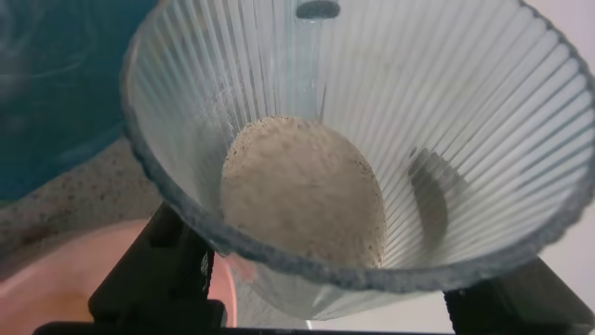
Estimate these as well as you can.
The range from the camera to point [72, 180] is 17.1 cm.
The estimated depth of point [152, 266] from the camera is 7.2 cm.
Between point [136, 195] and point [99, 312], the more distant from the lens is point [136, 195].
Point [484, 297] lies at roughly 7.4 cm from the camera.
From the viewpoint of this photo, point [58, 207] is 16.5 cm away.
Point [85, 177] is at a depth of 17.7 cm.
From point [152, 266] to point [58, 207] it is 13.4 cm.
